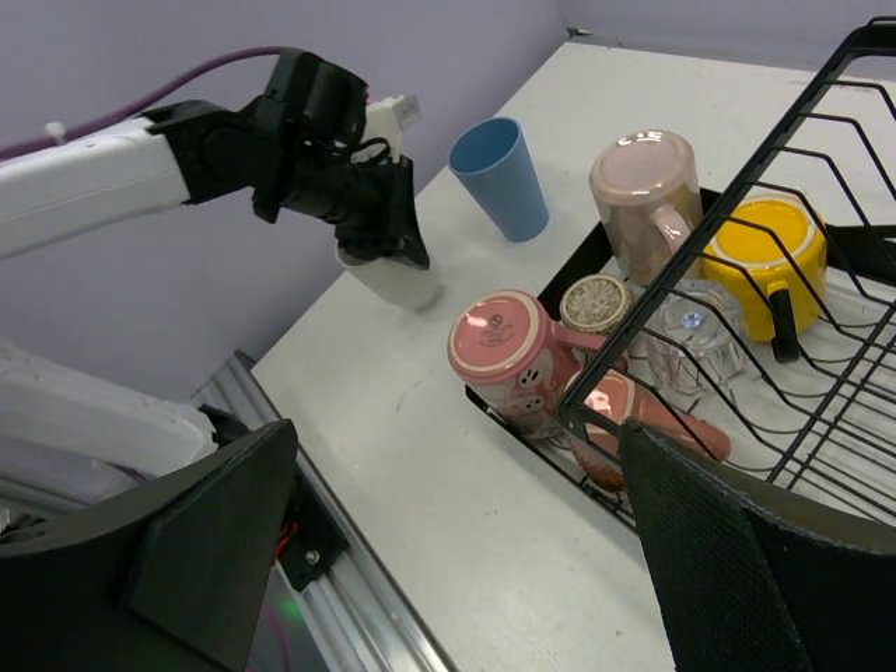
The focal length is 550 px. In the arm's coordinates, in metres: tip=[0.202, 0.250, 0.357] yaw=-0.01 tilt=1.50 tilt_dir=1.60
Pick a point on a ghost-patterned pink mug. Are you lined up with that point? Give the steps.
Ghost-patterned pink mug: at (511, 353)
Spot straight below the gripper: (671, 611)
Gap right in the picture ≈ -0.059 m
Gap up in the picture ≈ 0.159 m
Picture right, in the arm's axes = (cos(yaw), sin(yaw)) = (cos(-0.01), sin(-0.01)) = (1.000, -0.010)
Picture up, in the arm's axes = (-sin(yaw), cos(yaw)) = (0.010, 1.000)
Move = gap right × picture right + gap up × picture up = -0.059 × (1.000, -0.010) + 0.159 × (0.010, 1.000) = (-0.057, 0.160) m
Target = tip + move = (0.202, 0.250) + (-0.057, 0.160) = (0.145, 0.410) m
Distance to move = √((-0.057)² + 0.160²) = 0.170 m
Lined up (within 0.02 m)? 0.170 ≥ 0.02, so no
